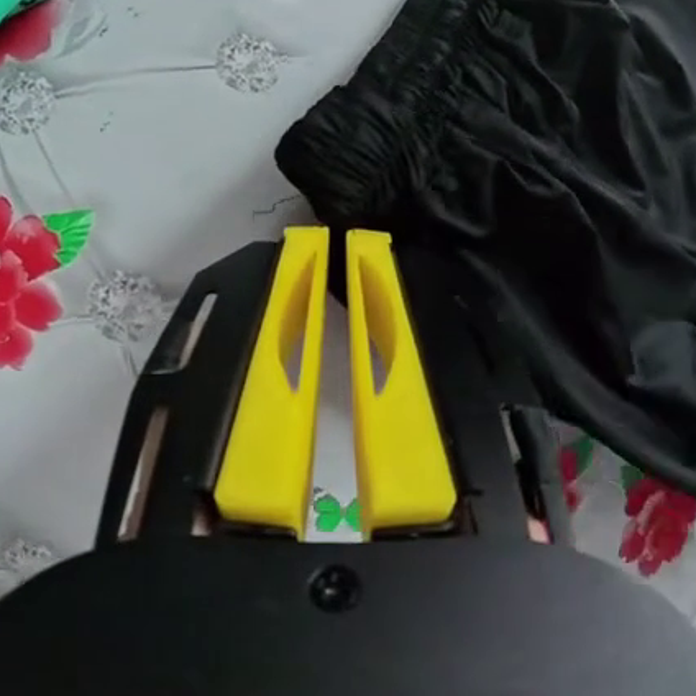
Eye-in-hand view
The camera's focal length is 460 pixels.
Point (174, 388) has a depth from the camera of 81mm.
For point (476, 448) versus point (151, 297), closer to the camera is point (476, 448).
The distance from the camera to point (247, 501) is 69mm.
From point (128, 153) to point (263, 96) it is 78mm.
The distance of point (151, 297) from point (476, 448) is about 187mm.
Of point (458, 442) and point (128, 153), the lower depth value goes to point (458, 442).
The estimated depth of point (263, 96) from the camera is 217mm.
